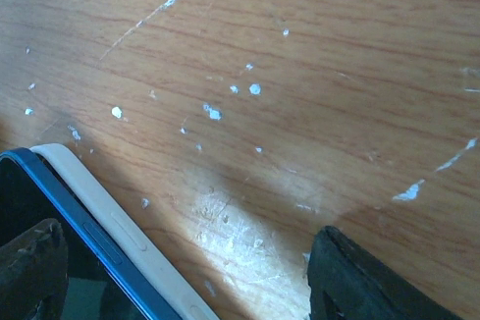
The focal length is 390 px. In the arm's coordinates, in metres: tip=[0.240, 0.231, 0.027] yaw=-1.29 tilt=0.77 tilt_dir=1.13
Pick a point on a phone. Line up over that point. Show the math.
Phone: at (168, 281)
Where the gripper would land: (233, 218)
Error right in the picture ~ -0.020 m
Error up in the picture ~ -0.021 m
Picture right, in the arm's axes = (cos(yaw), sin(yaw)) = (cos(-1.29), sin(-1.29)) = (0.277, -0.961)
Picture up, in the arm's axes = (-sin(yaw), cos(yaw)) = (0.961, 0.277)
Move = error right * picture right + error up * picture up = -0.020 * (0.277, -0.961) + (-0.021) * (0.961, 0.277) = (-0.026, 0.013) m
Goal = tip + move = (0.240, 0.231) + (-0.026, 0.013) = (0.214, 0.244) m
Distance to move = sqrt((-0.026)**2 + 0.013**2) = 0.029 m
Already lined up (within 0.02 m)? 0.029 >= 0.02, so no
